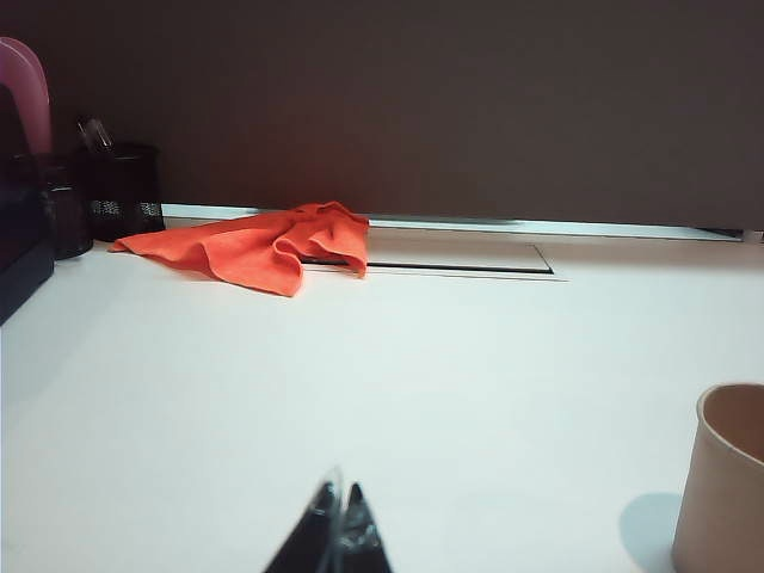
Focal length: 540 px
Checking alignment with the cup near (720, 528): does the arm go left or right? Reply in plain English.
Answer:
To bring the tool in line with the cup near (720, 528), nudge it right.
For alignment with the cup near (720, 528), how much vertical motion in the tool frame does the gripper need? Reply in plain English.
Answer:
The up/down move of the end effector in its own frame that lines it up with the cup near (720, 528) is 133 mm down.
How far ahead of your fingertips is the cup near (720, 528), counting only the way the gripper faces? Reply in plain English.
Answer:
Counting only the direction the gripper points, the cup near (720, 528) is ahead of the jaw tips by 98 mm.
